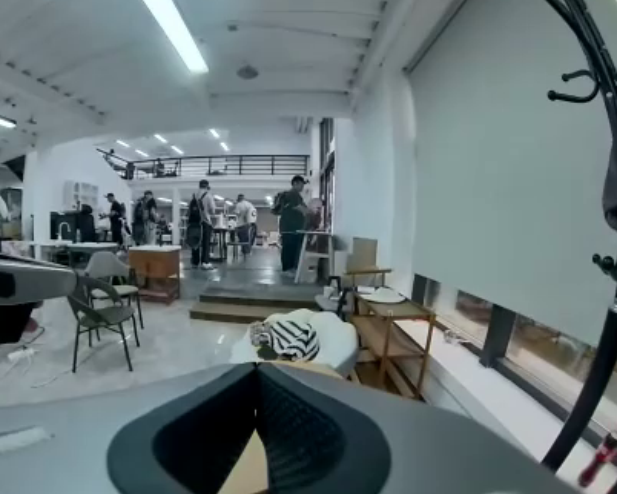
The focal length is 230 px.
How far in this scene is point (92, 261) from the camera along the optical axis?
1.643 metres

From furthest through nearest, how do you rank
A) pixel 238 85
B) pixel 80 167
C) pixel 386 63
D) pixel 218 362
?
1. pixel 80 167
2. pixel 238 85
3. pixel 386 63
4. pixel 218 362

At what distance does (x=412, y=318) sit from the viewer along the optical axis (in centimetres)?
110.4

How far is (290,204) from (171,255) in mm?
1862

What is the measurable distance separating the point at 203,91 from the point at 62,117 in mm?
2421

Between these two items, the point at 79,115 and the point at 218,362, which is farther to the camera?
the point at 79,115

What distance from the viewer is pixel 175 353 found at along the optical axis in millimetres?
1579

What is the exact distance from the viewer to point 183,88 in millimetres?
2267

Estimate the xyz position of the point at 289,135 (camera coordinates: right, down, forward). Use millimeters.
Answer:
(-344, -2353, 4642)

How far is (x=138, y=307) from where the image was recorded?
6.223ft

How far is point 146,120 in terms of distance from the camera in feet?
8.309

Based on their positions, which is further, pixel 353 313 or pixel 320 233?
pixel 320 233

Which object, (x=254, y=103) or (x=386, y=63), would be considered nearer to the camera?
(x=386, y=63)

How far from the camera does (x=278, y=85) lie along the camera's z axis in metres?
2.488

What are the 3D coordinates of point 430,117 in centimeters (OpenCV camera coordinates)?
(96.2, -96.8, 160.6)

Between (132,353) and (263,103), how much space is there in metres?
3.127

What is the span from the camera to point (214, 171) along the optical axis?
436.3 cm

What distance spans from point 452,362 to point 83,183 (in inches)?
230.10

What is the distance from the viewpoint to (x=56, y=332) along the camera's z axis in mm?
1317

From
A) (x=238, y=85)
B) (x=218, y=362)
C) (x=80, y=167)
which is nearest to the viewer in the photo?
(x=218, y=362)

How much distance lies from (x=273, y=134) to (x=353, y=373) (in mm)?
4611

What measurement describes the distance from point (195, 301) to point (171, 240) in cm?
199.4

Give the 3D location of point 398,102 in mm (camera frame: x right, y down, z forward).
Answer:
(830, -1252, 1852)
